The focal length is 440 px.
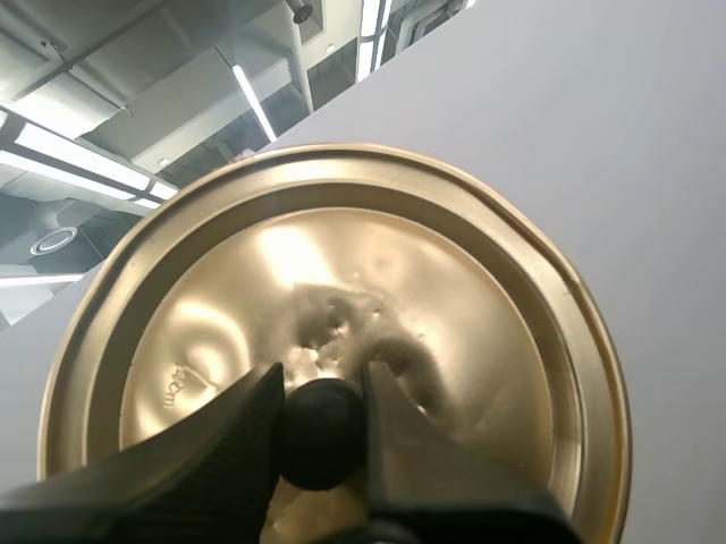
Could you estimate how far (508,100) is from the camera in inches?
15.16

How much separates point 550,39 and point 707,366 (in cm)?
34.6

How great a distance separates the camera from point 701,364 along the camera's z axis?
42.5 centimetres

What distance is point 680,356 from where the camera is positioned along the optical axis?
0.422 m

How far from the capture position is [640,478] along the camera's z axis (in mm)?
423

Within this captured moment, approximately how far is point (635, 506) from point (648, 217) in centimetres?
28.1

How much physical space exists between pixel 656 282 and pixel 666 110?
6.28 inches

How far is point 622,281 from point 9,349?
49.7 cm

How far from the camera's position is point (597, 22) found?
39.3 centimetres

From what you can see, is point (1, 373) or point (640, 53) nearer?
point (1, 373)

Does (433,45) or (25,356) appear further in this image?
(433,45)

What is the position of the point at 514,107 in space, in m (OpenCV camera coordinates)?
(0.126, -0.143, 0.385)

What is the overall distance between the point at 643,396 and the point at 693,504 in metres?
0.124

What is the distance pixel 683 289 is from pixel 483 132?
248 millimetres

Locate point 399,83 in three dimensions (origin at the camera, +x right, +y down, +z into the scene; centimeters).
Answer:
(2.5, -16.0, 37.8)

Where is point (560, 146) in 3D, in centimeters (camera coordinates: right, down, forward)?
(16.9, -10.9, 39.0)

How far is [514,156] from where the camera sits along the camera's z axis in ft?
1.264

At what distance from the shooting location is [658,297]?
16.43 inches

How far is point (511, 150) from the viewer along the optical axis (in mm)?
385

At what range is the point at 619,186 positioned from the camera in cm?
40.0
